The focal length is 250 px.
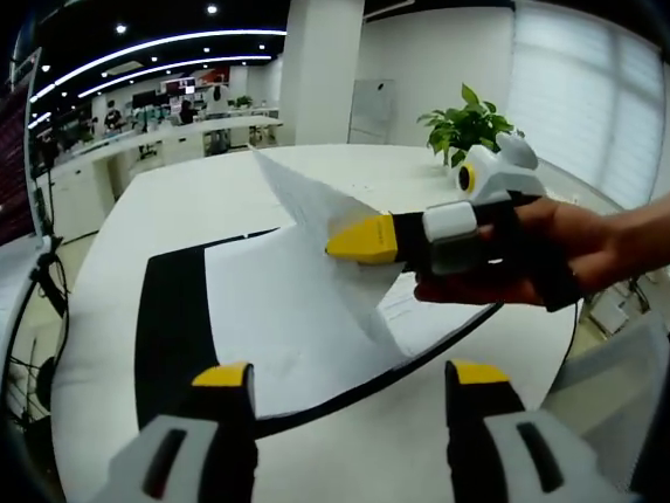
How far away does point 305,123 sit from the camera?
103.18 inches

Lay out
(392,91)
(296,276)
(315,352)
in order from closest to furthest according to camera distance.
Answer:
(315,352) → (296,276) → (392,91)

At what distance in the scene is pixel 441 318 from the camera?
273mm

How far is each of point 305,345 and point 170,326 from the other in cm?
17.0

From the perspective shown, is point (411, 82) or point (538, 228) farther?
point (411, 82)

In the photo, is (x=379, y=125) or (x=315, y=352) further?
(x=379, y=125)

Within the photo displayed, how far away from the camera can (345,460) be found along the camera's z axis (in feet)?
0.491

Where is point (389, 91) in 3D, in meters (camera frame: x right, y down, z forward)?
(0.697, -2.117, 2.714)

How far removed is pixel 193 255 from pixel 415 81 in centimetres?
320.0

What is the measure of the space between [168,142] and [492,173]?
240.0cm

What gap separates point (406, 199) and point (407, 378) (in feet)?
1.590

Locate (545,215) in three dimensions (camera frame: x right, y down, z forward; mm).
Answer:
(147, -26, 125)

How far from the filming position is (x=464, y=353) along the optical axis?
24.1 cm

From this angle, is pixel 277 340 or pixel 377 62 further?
pixel 377 62

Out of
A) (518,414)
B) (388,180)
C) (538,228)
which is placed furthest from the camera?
(388,180)

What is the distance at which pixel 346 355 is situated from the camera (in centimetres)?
23.4

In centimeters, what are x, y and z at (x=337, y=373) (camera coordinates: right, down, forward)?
(0.1, 11.7, 21.6)

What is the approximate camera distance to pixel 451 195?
68.3cm

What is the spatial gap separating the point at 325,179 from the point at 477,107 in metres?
0.605

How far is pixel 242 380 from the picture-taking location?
8.7 centimetres

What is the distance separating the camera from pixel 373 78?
2.851m

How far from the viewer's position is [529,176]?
0.143 meters

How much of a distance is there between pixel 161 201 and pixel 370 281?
614 millimetres
